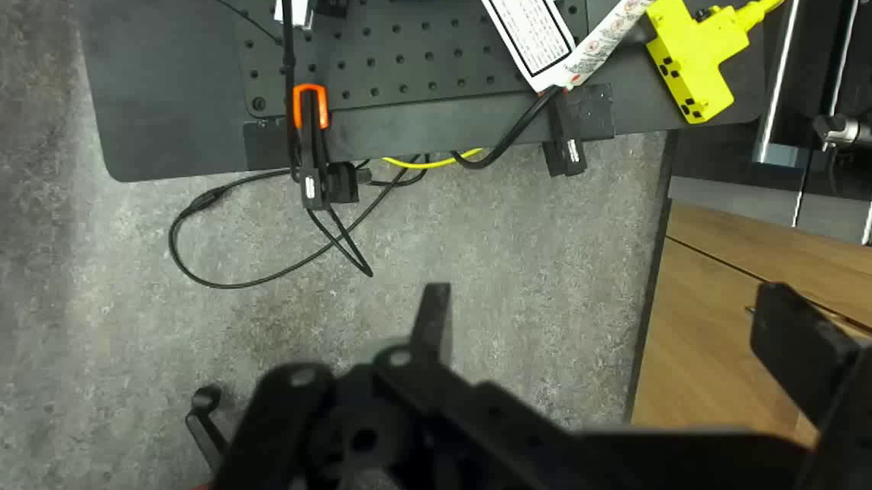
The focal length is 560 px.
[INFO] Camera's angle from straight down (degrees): 11°
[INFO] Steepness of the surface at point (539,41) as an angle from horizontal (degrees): 3°
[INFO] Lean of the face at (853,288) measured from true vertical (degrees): 3°
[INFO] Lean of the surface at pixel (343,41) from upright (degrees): 89°
